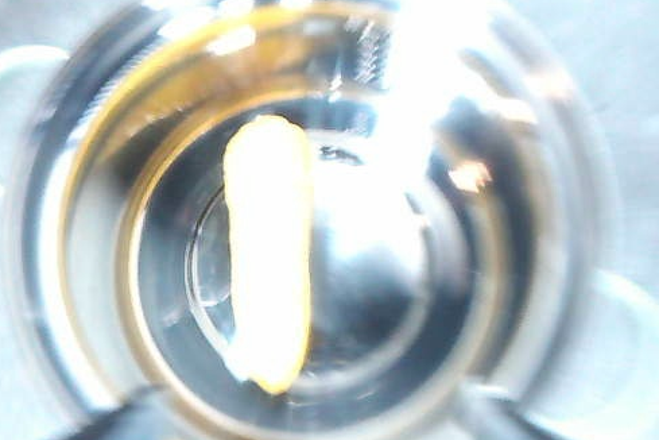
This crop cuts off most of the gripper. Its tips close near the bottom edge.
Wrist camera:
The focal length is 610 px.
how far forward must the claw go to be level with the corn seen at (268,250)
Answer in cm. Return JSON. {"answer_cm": 18.0}
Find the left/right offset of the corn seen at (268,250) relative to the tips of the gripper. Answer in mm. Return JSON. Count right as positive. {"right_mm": -28}
